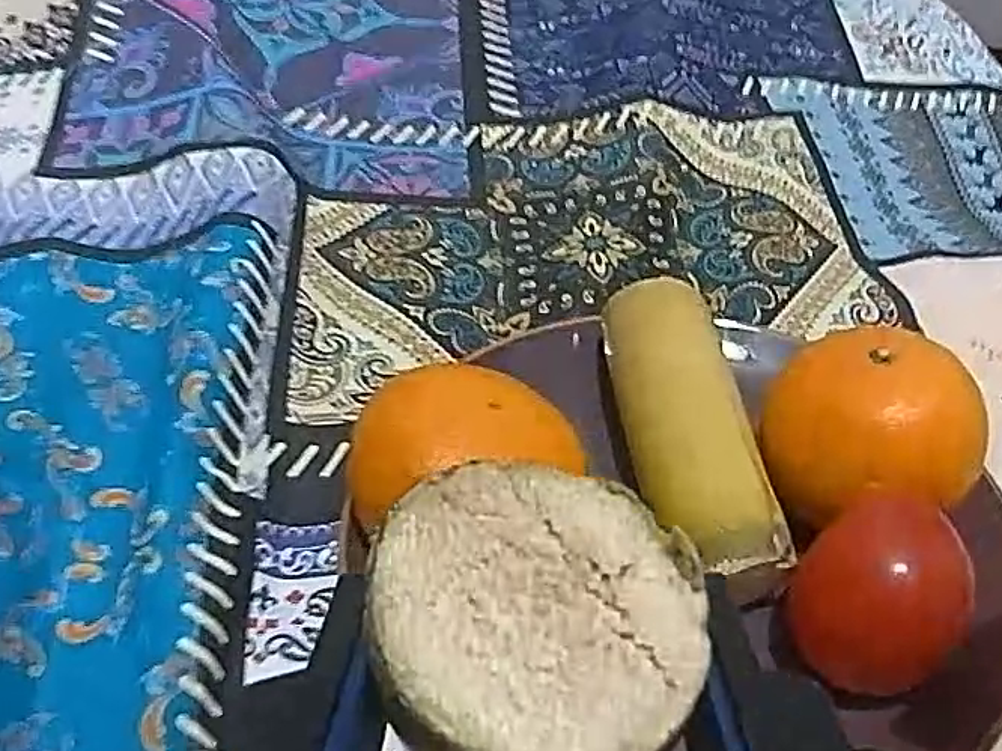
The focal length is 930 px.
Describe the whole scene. A dark plate holding two orange citrus fruits, a red tomato-like fruit and a yellow-green cylindrical piece sits on a colourful patchwork-patterned cloth. In the foreground, a round piece with a pale, cracked cut face is between the dark jaws of a gripper.
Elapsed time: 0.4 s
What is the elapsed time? The elapsed time is 0.4 s.
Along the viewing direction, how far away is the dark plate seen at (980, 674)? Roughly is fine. Relative to the camera, the dark plate seen at (980, 674) sits at a depth of 21 centimetres.
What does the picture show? It shows a gripper with a pale, round cut piece in front of a plate of produce on a patterned cloth.
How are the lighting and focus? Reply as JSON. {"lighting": "bright", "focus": "slightly soft"}
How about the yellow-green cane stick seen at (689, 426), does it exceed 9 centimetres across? no
